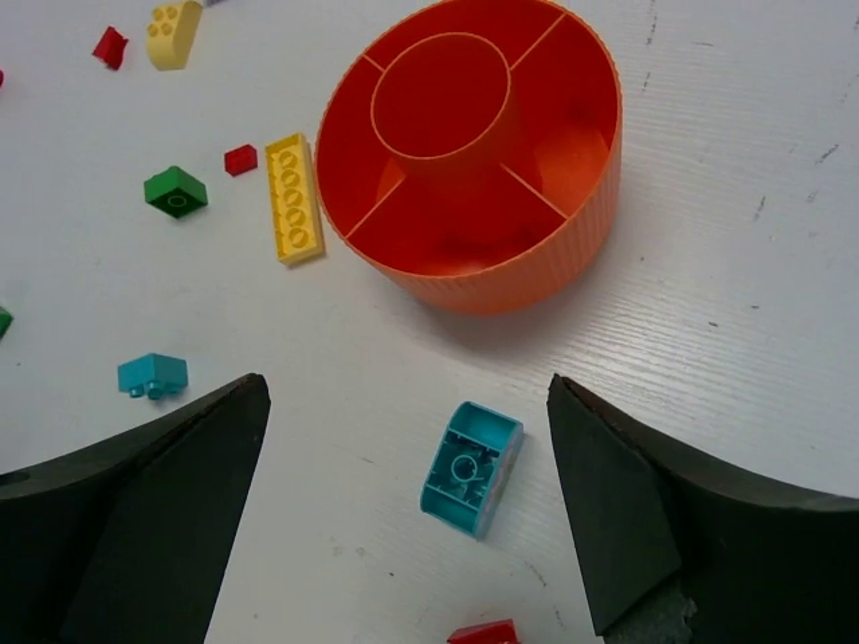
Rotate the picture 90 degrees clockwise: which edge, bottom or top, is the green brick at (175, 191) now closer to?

Top

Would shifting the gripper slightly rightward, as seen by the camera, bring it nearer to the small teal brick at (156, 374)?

No

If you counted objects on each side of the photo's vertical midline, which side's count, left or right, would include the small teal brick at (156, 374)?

Left

